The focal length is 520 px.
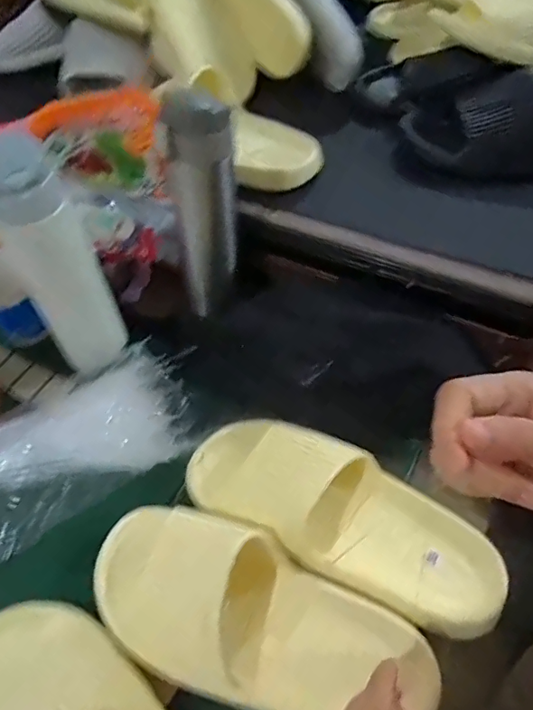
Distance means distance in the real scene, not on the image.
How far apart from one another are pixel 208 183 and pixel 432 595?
0.378 meters

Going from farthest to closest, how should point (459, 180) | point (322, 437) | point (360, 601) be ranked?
point (459, 180), point (322, 437), point (360, 601)

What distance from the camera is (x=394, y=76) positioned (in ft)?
2.073

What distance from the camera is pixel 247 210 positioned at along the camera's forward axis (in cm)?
52.9

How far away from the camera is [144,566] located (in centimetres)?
38.0

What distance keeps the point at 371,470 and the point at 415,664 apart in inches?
5.46

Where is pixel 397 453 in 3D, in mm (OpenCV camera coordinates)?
(108, 81, 430)

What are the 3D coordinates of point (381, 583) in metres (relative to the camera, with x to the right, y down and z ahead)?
(0.083, 0.164, 0.374)

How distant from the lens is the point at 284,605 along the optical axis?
0.370 m

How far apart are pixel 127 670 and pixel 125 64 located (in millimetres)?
661

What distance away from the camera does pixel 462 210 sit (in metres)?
0.538

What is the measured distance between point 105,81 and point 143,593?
61.2cm

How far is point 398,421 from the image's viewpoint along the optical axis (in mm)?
431

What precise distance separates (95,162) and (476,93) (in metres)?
0.399

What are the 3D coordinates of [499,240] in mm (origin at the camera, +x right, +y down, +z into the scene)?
(243, -119, 542)

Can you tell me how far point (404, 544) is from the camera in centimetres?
39.2

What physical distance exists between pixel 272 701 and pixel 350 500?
0.148 metres

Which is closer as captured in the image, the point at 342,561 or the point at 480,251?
the point at 342,561

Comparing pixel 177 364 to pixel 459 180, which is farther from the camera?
pixel 459 180

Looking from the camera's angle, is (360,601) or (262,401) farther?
(262,401)

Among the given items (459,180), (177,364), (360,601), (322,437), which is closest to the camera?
(360,601)

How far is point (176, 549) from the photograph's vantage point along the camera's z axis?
0.387m

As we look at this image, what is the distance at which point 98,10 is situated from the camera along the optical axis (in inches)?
24.91
